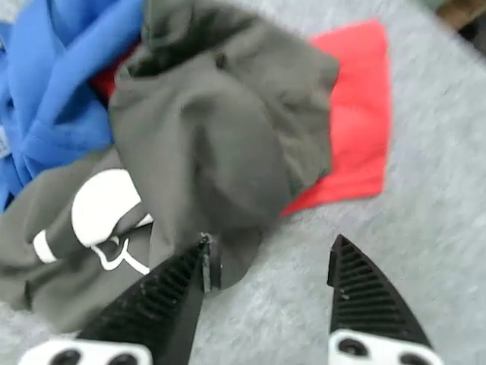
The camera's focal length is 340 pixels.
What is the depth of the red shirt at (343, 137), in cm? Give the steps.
Actual span ≈ 11.7 cm
Edges: (333, 202), (361, 24)
Span in the image = √((361 − 333)² + (202 − 24)²) = 180 px
Depth = focal length × actual span / span in the image = 340 × 11.7 / 180 = 22.1 cm
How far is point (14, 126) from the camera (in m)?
0.17
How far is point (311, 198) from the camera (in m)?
0.24
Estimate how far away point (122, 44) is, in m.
0.16
